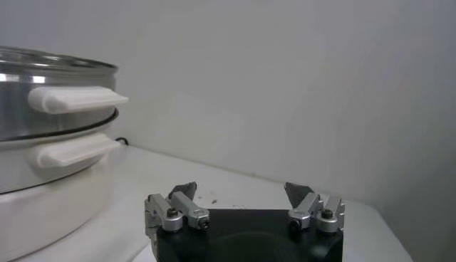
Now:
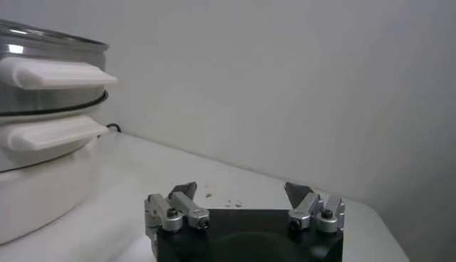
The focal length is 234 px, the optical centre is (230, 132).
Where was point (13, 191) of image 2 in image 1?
[41, 204]
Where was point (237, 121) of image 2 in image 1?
[239, 129]
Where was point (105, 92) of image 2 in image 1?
[115, 110]
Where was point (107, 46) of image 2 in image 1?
[117, 68]
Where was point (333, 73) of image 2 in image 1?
[327, 81]
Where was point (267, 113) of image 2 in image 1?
[267, 121]
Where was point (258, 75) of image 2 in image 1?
[256, 86]
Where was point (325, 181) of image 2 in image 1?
[325, 183]
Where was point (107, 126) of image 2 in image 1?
[117, 140]
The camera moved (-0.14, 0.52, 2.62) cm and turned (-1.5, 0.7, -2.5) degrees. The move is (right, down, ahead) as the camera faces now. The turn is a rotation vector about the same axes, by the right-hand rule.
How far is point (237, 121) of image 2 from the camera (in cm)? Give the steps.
Same point in image 1: (239, 129)
Lens distortion: small
Without the rotation = (239, 129) rotated by (1.5, -0.7, 2.5) degrees = (236, 123)
Shift in y = 123 - 121 = 2 px, too small to triangulate
Estimated depth ≈ 53.6 cm
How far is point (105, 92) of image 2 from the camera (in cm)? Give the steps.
Same point in image 1: (115, 110)
Lens distortion: small
Without the rotation = (115, 110) rotated by (1.5, -0.7, 2.5) degrees = (112, 99)
Shift in x = 112 - 105 = 7 px, too small to triangulate
Estimated depth ≈ 34.1 cm
